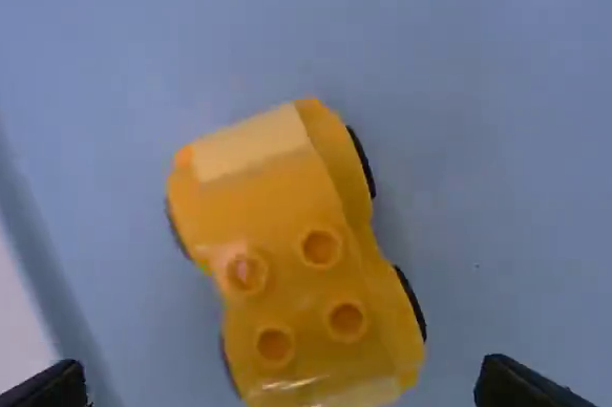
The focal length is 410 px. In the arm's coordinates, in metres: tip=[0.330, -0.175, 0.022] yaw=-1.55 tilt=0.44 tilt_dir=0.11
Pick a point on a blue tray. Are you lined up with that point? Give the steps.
Blue tray: at (510, 184)
Spot straight below the gripper: (284, 370)
Error right in the picture ≈ 0.078 m
Error up in the picture ≈ 0.049 m
Picture right, in the arm's axes = (cos(yaw), sin(yaw)) = (cos(-1.55), sin(-1.55)) = (0.021, -1.000)
Picture up, in the arm's axes = (-sin(yaw), cos(yaw)) = (1.000, 0.021)
Move = error right * picture right + error up * picture up = 0.078 * (0.021, -1.000) + 0.049 * (1.000, 0.021) = (0.051, -0.077) m
Goal = tip + move = (0.330, -0.175) + (0.051, -0.077) = (0.381, -0.252) m
Length of the move = sqrt(0.051^2 + (-0.077)^2) = 0.092 m
Lined up (within 0.02 m)? 0.092 >= 0.02, so no
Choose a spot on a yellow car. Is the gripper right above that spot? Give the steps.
Yellow car: at (290, 269)
Spot straight below the gripper: (284, 370)
Error right in the picture ≈ 0.002 m
Error up in the picture ≈ 0.025 m
Picture right, in the arm's axes = (cos(yaw), sin(yaw)) = (cos(-1.55), sin(-1.55)) = (0.021, -1.000)
Picture up, in the arm's axes = (-sin(yaw), cos(yaw)) = (1.000, 0.021)
Move = error right * picture right + error up * picture up = 0.002 * (0.021, -1.000) + 0.025 * (1.000, 0.021) = (0.025, -0.001) m
Goal = tip + move = (0.330, -0.175) + (0.025, -0.001) = (0.355, -0.176) m
Length of the move = sqrt(0.025^2 + (-0.001)^2) = 0.025 m
Lined up (within 0.02 m)? 0.025 >= 0.02, so no
